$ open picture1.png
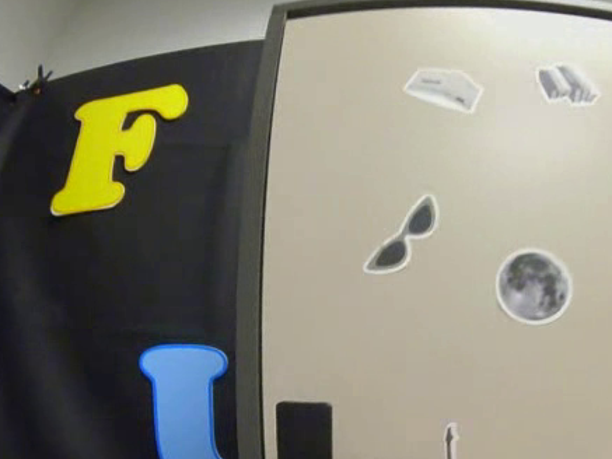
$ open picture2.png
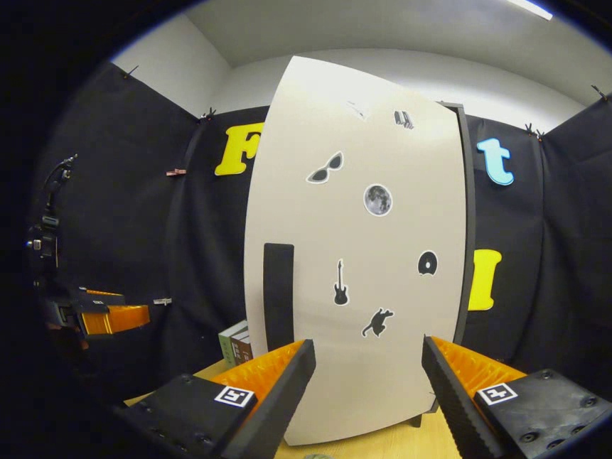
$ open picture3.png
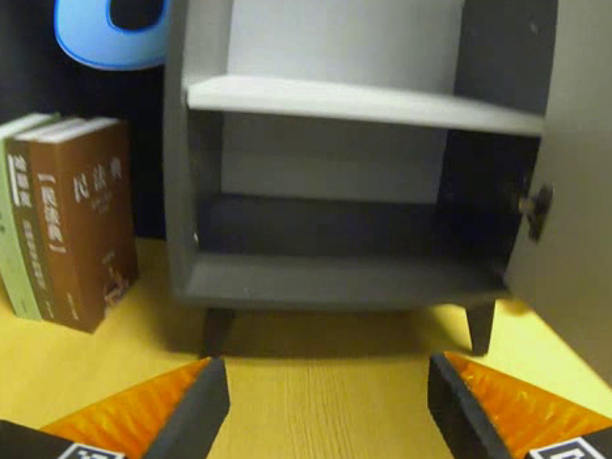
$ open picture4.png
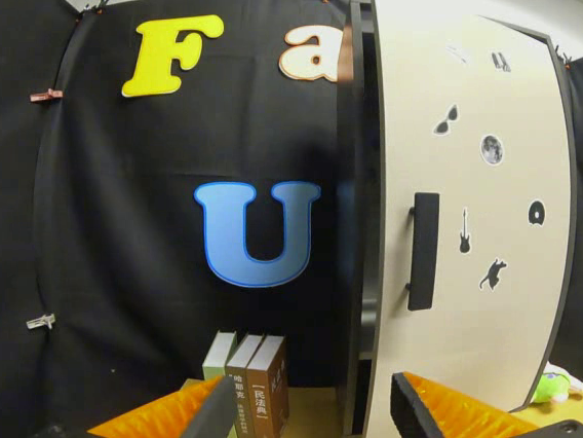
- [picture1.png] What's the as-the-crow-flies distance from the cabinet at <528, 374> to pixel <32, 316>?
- 83.3cm
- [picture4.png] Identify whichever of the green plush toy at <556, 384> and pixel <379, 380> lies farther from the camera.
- The green plush toy at <556, 384>
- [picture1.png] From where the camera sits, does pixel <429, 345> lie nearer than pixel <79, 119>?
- Yep
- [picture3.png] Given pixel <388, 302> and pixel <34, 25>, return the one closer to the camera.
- Pixel <388, 302>
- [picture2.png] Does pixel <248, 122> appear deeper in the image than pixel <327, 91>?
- Yep
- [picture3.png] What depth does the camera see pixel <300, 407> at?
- 40.6cm
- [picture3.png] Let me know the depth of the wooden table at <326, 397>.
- 42.0cm
